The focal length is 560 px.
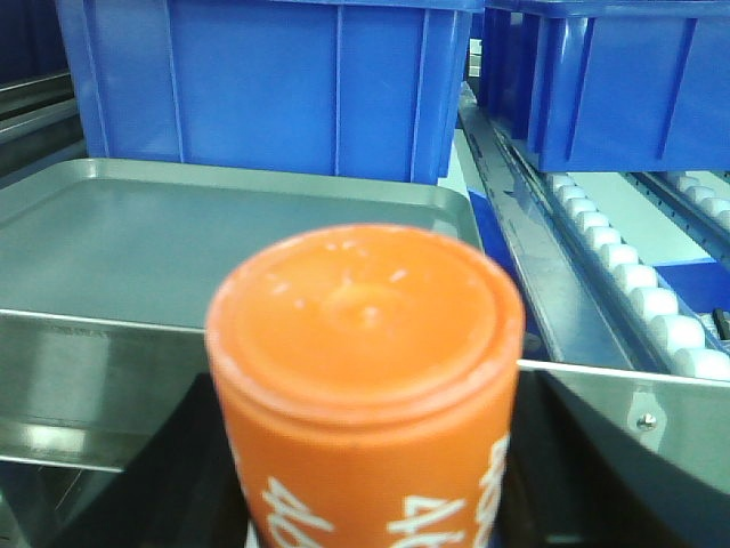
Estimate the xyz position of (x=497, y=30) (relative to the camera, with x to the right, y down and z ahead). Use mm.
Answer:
(169, -285, 719)

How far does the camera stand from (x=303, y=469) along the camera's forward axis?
67 mm

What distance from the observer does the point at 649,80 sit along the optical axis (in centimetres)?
56.2

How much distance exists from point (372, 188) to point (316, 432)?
0.426 meters

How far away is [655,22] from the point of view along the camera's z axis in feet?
1.741

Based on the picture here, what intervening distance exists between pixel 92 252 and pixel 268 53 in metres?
0.208

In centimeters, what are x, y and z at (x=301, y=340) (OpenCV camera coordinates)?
(-0.8, 1.2, 7.6)

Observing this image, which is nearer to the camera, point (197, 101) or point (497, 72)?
point (197, 101)

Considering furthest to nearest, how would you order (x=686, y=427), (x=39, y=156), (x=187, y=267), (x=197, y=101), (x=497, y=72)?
(x=497, y=72), (x=39, y=156), (x=197, y=101), (x=187, y=267), (x=686, y=427)

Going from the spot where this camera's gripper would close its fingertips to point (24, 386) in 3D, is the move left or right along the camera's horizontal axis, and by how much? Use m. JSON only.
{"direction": "left", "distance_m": 0.150}

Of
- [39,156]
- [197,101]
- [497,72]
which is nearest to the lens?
[197,101]

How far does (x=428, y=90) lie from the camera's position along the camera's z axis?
1.516 feet

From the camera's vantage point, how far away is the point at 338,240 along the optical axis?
0.096 meters

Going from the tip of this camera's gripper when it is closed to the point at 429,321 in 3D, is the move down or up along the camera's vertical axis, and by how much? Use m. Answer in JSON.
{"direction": "up", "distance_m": 0.021}

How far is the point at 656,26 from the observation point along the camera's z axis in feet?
1.750

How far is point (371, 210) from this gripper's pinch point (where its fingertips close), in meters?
0.349

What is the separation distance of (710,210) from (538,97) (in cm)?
21.4

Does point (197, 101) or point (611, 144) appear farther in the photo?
point (611, 144)

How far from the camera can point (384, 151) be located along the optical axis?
19.21 inches

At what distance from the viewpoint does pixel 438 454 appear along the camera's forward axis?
0.222ft

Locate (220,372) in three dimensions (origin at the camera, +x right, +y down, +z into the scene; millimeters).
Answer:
(-19, 15, 74)

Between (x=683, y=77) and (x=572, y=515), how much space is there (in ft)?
1.965

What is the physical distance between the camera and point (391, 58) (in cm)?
45.2

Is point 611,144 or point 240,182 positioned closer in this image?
point 240,182

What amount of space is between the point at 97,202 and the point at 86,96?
0.347ft

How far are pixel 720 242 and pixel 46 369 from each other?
0.570 m

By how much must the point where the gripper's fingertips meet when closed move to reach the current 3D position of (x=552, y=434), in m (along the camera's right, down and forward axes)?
(0.030, -0.001, -0.029)
